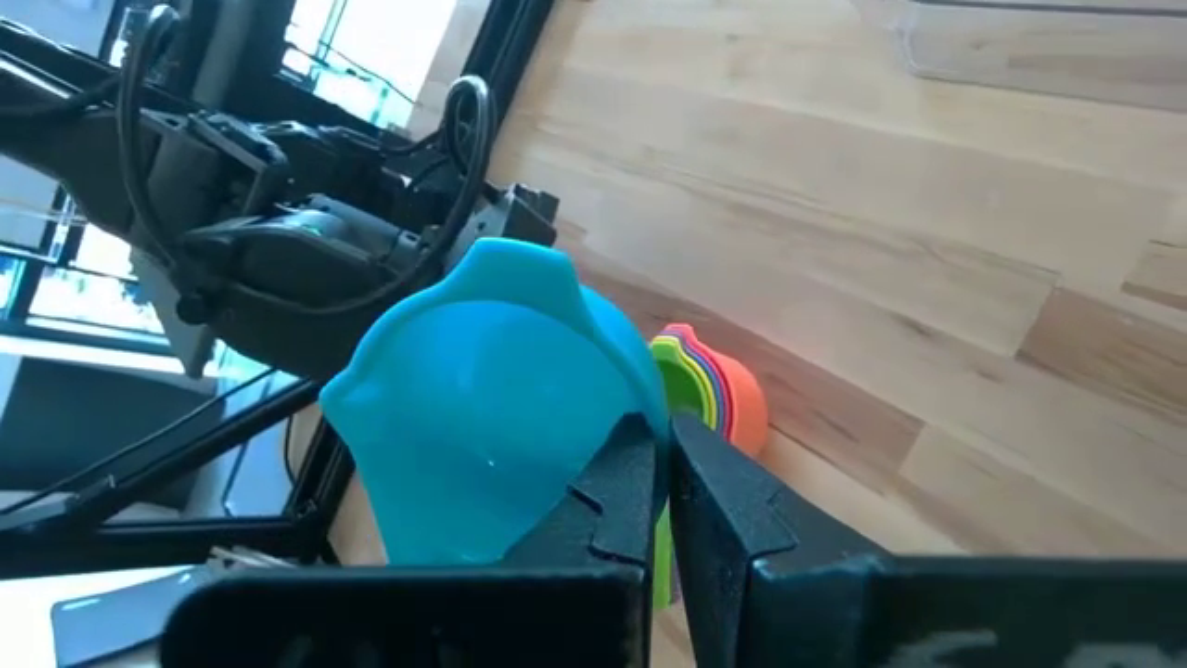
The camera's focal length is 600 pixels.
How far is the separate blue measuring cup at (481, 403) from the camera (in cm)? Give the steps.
Actual size ≈ 6.0 cm
Opposite edges: (364, 484), (618, 311)
Apparent size = √((618 - 364)² + (484 - 311)²) = 307 px
Depth = focal length × actual size / apparent size = 600 × 6.0 / 307 = 11.7 cm
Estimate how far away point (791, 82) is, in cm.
38.2
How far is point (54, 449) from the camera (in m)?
2.701
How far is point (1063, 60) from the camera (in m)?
0.287
